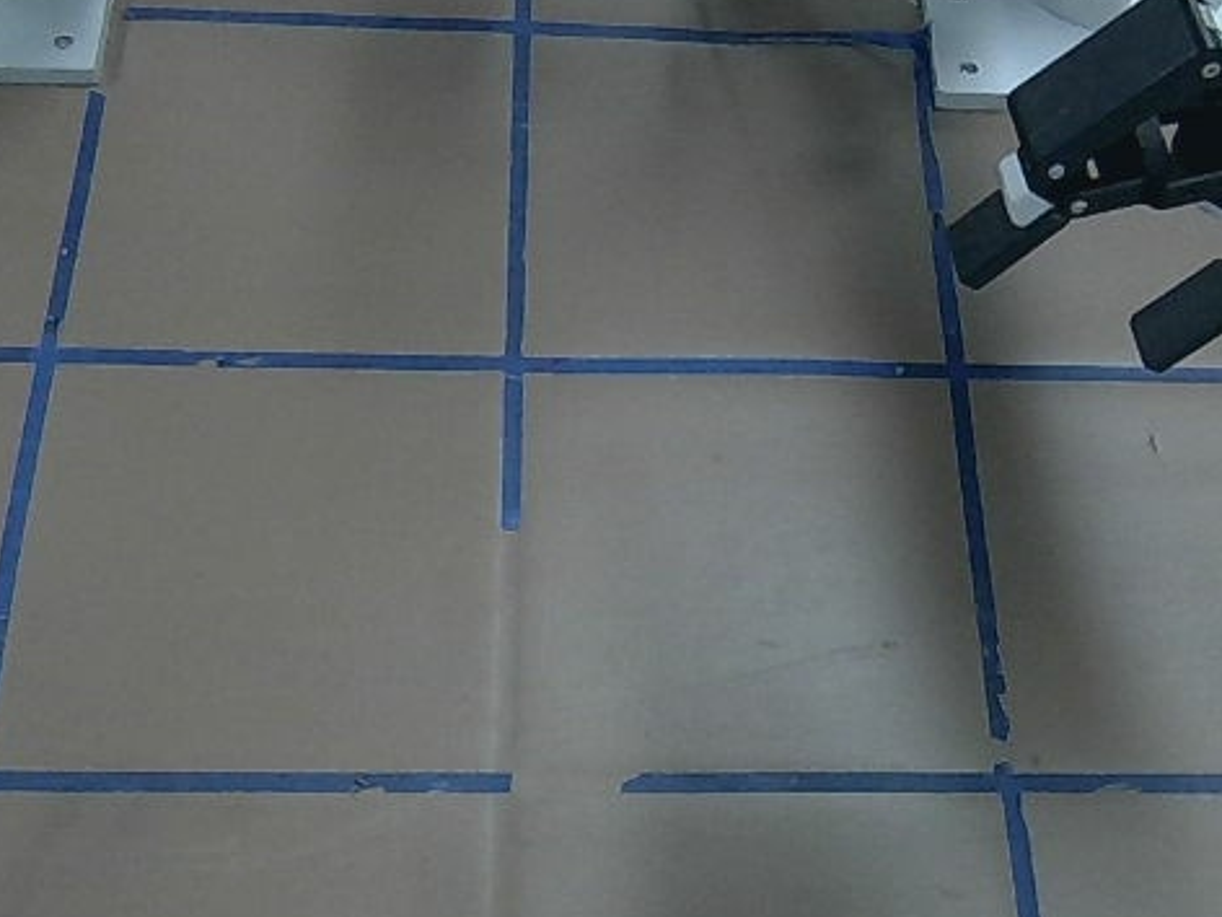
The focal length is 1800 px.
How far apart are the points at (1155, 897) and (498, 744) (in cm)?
31.6
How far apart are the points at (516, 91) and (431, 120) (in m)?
0.055
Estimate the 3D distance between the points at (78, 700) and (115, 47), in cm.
42.0
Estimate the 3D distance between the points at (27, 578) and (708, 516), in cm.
34.3
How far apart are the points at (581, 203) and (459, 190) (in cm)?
7.0
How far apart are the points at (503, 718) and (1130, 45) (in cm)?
49.0
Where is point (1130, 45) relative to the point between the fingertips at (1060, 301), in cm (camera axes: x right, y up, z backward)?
-0.2, 5.7, 9.0
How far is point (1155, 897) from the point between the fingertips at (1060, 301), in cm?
37.9
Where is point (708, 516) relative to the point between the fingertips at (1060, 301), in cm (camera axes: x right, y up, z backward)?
-10.0, -6.8, -36.1
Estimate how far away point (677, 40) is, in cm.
109.2
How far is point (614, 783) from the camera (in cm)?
85.5
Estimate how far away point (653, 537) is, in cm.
92.1
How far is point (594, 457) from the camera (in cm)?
94.4
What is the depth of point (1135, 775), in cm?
86.8
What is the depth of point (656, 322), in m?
0.987
